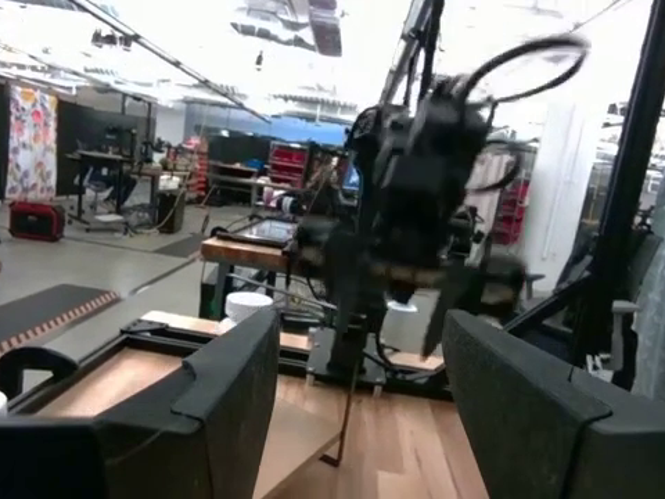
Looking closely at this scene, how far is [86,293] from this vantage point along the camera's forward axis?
331.3 cm

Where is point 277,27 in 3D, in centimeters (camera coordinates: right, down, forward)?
(-60.6, -245.8, 495.2)

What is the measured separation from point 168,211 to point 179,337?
5.095m

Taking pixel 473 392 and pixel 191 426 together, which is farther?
pixel 473 392

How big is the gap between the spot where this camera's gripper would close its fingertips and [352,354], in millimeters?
630

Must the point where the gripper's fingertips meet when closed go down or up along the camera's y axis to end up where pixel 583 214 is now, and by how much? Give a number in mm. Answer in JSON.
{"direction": "up", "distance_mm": 338}

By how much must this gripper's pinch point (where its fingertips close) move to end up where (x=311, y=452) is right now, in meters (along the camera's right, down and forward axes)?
(-0.031, 0.190, 0.352)

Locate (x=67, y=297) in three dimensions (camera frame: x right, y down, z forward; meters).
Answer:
(-1.898, 0.343, 3.167)

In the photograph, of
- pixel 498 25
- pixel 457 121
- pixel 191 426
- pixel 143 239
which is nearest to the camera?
pixel 191 426

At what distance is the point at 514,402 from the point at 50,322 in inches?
126.47

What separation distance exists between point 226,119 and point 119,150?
1333mm

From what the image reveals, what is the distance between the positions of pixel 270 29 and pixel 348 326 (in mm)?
5007

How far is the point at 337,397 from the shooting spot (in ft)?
2.216

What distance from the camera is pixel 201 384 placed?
0.220 ft

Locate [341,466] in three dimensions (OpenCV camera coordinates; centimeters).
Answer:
(1.0, 25.2, 51.7)

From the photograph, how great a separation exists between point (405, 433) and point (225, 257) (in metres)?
1.245

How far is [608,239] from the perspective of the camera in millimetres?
665

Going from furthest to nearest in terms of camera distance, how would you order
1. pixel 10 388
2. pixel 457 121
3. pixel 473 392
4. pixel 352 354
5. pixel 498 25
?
pixel 498 25 → pixel 352 354 → pixel 10 388 → pixel 457 121 → pixel 473 392

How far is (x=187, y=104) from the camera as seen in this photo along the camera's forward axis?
5412mm

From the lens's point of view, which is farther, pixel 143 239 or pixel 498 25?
pixel 143 239

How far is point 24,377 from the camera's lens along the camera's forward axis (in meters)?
0.580

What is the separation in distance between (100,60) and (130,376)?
5820 mm

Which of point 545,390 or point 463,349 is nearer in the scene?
point 545,390

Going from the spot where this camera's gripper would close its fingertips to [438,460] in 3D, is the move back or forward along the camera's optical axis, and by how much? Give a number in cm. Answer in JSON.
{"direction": "forward", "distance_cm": 44.5}

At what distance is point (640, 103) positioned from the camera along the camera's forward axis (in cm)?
63.5

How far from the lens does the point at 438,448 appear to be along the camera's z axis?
58.2cm

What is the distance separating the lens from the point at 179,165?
5.490 metres
